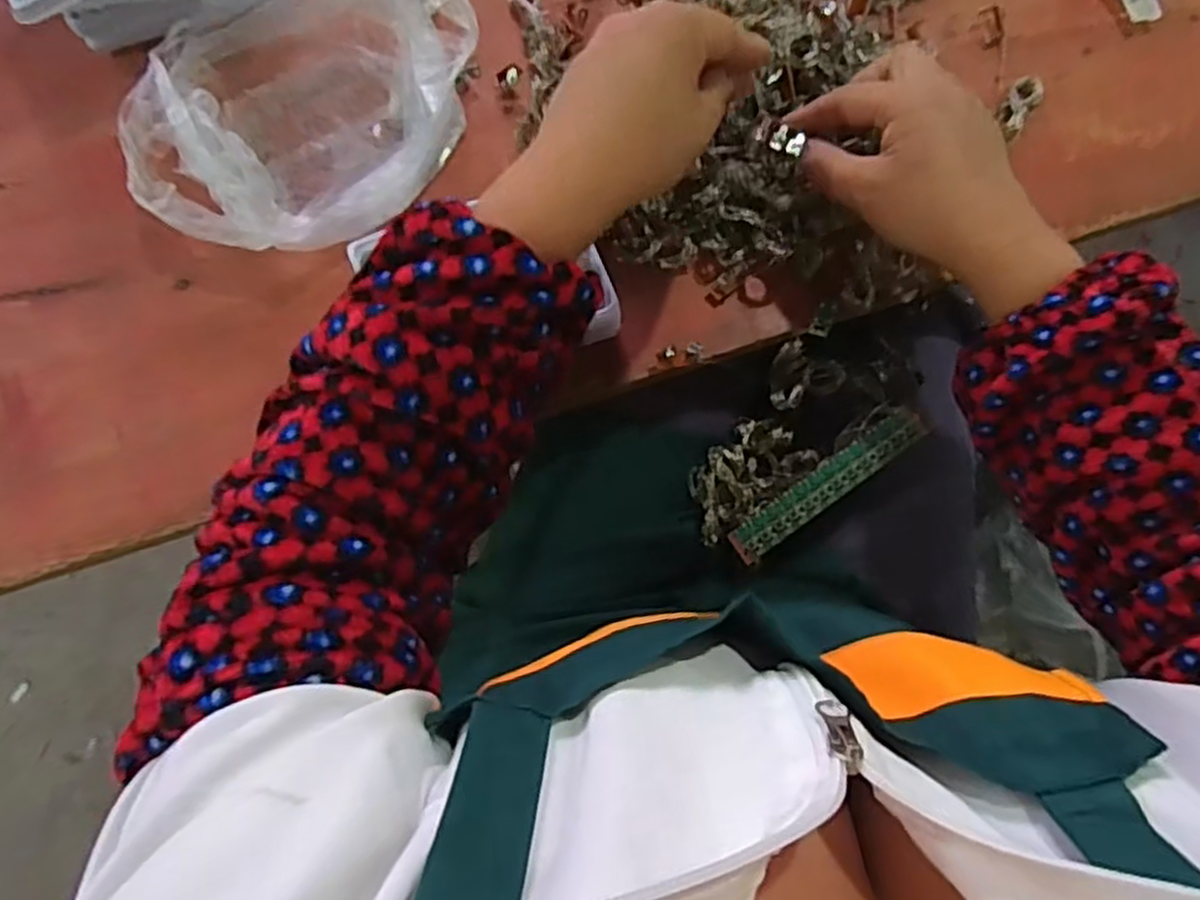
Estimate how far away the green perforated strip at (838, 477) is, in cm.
43.4
